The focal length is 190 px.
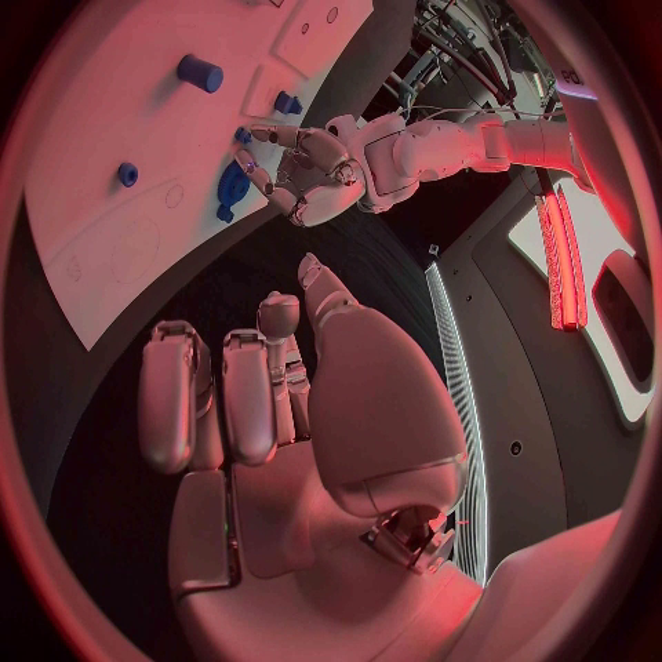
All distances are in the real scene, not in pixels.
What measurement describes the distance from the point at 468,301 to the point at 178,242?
2685mm

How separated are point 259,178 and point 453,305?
2.603 meters

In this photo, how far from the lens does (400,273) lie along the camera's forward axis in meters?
1.974

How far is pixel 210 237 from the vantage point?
0.257 m

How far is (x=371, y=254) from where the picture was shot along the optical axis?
1.678 metres

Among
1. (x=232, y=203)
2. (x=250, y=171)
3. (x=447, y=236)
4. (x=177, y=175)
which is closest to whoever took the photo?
(x=177, y=175)

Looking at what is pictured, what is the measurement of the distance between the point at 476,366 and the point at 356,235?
5.318 feet

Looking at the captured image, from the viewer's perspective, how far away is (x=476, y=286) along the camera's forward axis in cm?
196.5

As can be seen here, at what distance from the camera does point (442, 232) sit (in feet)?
8.243

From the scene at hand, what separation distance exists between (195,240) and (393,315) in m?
1.436

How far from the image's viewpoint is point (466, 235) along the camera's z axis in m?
2.458

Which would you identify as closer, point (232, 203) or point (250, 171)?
point (250, 171)

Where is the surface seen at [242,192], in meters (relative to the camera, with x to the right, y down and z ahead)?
(-0.128, -0.166, 0.235)

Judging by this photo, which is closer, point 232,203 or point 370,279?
point 232,203

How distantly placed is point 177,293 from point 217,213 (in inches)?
5.06

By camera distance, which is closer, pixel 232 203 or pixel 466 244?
pixel 232 203

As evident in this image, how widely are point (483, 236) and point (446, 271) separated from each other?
2.774 feet

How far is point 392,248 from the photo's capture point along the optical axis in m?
2.126

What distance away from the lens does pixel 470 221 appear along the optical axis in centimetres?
241.9

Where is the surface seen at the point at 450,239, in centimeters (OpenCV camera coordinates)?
(205.0, -120.3, 256.1)

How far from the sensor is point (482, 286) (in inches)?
74.67

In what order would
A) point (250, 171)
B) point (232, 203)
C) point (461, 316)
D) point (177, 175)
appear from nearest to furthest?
1. point (177, 175)
2. point (250, 171)
3. point (232, 203)
4. point (461, 316)

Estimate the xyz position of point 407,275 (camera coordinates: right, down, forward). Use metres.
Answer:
(0.983, -0.532, 2.114)
